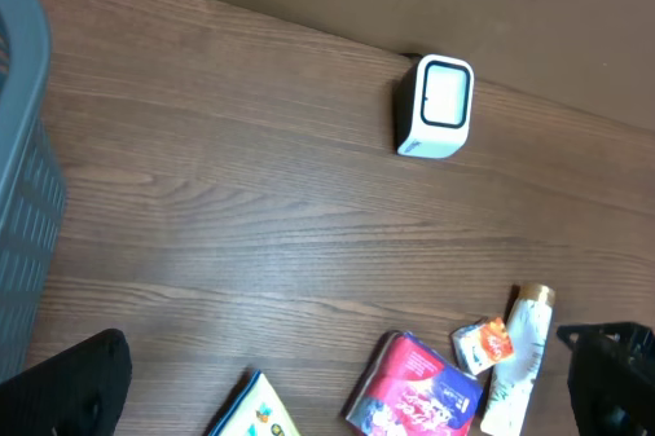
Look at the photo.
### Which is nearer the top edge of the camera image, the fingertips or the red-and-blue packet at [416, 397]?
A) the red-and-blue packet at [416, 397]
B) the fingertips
B) the fingertips

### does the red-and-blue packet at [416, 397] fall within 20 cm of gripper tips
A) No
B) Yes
A) No

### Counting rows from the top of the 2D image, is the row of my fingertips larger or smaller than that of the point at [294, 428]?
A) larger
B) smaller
B) smaller

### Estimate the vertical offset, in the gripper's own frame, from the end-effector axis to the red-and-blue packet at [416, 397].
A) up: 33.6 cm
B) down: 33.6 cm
B) down: 33.6 cm

